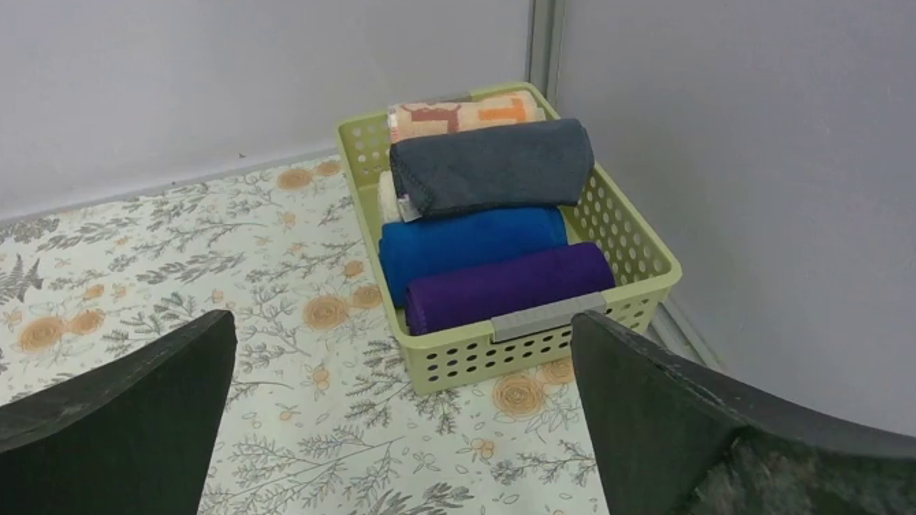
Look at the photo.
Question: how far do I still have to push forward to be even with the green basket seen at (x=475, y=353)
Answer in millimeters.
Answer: Approximately 135 mm.

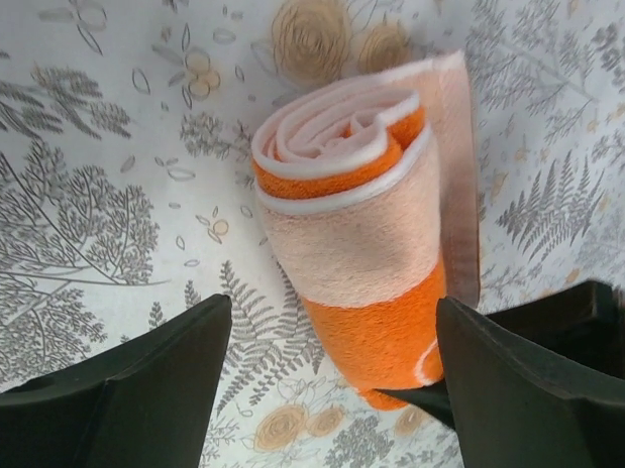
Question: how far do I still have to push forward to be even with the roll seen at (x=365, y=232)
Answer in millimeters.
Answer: Approximately 24 mm.

